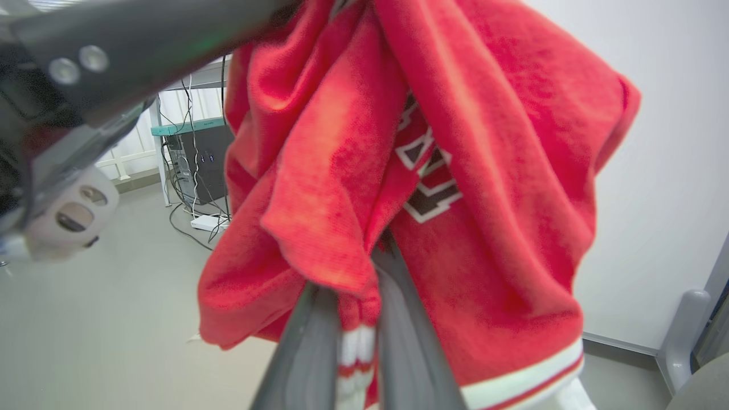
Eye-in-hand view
distance camera to the spot at (x=142, y=231) - 1478 mm
the spot at (x=197, y=181) z-depth - 1714 mm
sensor-to-spot at (x=638, y=167) distance - 471 mm
distance camera to the spot at (x=194, y=173) - 1684 mm
deeper object, the spot at (x=145, y=347) vs the spot at (x=586, y=306) - The spot at (x=145, y=347)
range to the spot at (x=80, y=374) - 688 mm
